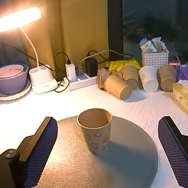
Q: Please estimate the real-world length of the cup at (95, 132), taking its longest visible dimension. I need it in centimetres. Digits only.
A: 9.9
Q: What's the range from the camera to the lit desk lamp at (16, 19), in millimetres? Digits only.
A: 463
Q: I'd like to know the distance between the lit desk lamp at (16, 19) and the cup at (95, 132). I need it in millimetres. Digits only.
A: 402
